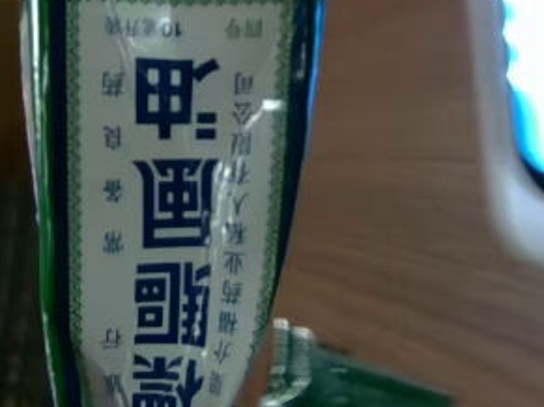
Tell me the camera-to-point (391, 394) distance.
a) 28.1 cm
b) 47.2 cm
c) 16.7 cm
a
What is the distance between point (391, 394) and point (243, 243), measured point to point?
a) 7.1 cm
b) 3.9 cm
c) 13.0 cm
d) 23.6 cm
d
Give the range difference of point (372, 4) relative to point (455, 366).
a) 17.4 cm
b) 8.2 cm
b
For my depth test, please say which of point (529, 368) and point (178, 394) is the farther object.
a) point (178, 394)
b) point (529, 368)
b
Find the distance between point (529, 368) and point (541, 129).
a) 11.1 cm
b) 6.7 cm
a
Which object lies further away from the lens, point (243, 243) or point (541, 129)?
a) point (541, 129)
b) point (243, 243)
a
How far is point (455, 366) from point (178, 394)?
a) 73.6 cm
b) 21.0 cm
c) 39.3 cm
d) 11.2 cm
b
